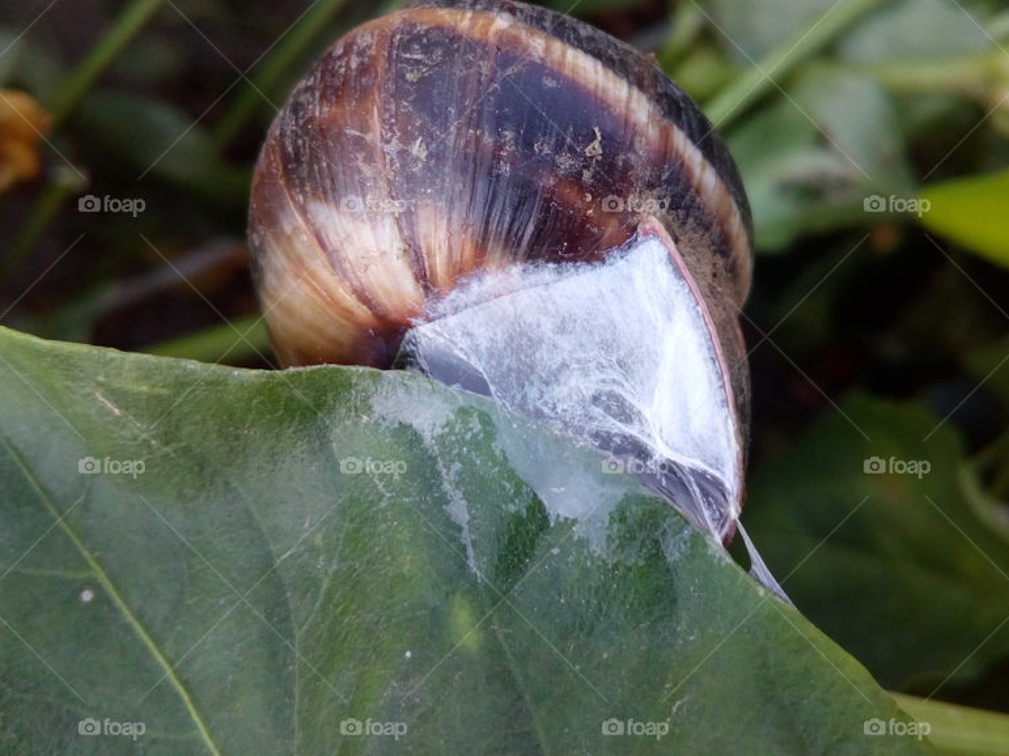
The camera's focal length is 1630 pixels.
depth from camera for the snail shell at [484, 182]
(in m)
0.108 metres.
